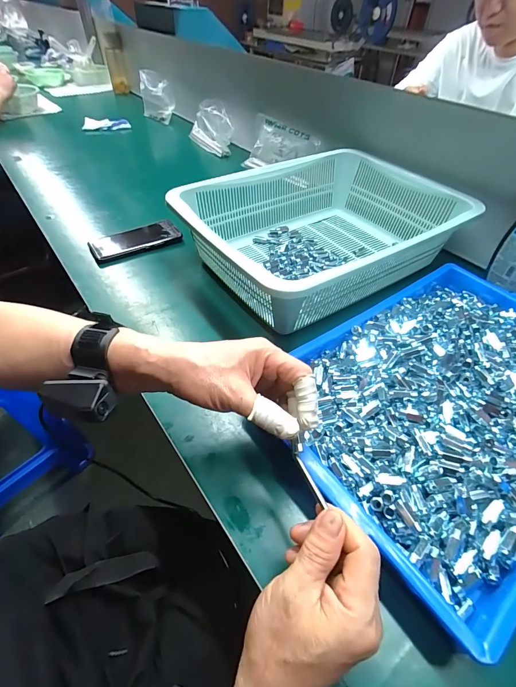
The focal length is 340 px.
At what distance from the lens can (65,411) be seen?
0.941 ft

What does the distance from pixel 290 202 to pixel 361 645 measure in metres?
0.665

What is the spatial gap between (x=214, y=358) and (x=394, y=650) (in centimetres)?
27.2

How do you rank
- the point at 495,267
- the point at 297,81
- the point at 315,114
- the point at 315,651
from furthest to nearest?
the point at 315,114 → the point at 297,81 → the point at 495,267 → the point at 315,651

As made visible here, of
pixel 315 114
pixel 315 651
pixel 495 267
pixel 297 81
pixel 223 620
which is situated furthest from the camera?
pixel 315 114

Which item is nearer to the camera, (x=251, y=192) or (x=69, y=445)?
(x=251, y=192)

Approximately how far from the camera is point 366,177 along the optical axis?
2.225 ft

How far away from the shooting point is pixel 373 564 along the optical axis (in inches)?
8.94

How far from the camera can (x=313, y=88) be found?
94.9 cm

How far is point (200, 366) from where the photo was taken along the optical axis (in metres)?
0.278

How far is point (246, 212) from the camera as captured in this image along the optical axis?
24.95 inches

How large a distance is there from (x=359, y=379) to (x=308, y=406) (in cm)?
13.9

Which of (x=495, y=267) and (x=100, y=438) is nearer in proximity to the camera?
(x=495, y=267)

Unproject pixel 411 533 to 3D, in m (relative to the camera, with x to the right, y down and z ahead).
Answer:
(0.131, 0.163, 0.290)

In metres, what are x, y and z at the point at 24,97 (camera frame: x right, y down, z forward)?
(-0.800, -0.847, 1.165)

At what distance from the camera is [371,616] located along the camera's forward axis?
0.694ft

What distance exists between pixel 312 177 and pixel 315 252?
0.174 metres

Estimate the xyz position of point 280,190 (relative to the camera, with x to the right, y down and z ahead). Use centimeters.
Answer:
(4.4, -29.4, 65.3)

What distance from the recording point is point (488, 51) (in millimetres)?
933

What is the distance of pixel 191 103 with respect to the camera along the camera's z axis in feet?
4.162

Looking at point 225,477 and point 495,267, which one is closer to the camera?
point 225,477

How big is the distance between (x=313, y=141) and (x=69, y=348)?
749 mm

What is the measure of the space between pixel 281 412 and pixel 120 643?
12.66 inches
